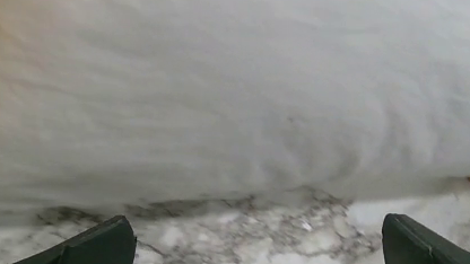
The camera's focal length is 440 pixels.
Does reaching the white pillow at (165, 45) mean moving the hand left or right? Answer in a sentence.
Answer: To grasp the white pillow at (165, 45), the jaws have to slide left.
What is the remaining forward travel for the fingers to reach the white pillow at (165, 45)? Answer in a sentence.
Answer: Along the gripper's pointing direction, the white pillow at (165, 45) lies ahead of the fingertips by 50 mm.
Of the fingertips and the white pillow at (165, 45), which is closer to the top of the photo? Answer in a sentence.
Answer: The white pillow at (165, 45) is nearer the top of the photo than the fingertips.
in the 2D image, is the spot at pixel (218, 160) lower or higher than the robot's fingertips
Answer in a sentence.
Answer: In the 2D image, the spot at pixel (218, 160) appears higher than the robot's fingertips.
